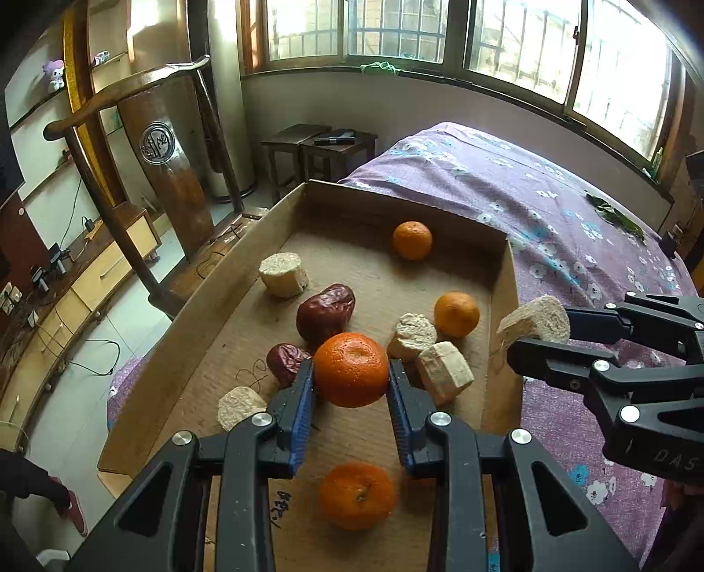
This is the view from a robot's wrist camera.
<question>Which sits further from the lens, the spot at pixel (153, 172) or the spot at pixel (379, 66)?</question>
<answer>The spot at pixel (379, 66)</answer>
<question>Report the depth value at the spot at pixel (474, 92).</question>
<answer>908 mm</answer>
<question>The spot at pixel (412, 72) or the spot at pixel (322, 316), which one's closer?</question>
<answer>The spot at pixel (322, 316)</answer>
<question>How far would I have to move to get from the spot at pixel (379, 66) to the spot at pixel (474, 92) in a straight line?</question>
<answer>488 mm</answer>
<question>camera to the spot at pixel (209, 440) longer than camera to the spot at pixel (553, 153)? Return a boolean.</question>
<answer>False</answer>
